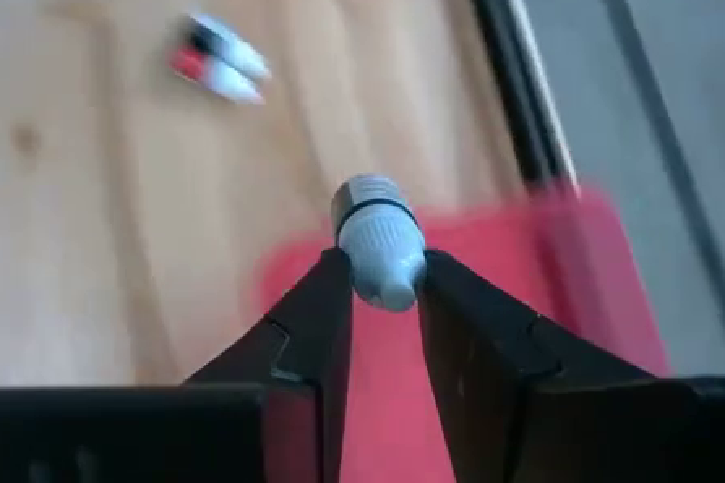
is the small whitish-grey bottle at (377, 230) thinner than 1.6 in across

yes

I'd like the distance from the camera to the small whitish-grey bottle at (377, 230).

Its depth is about 4.1 in.

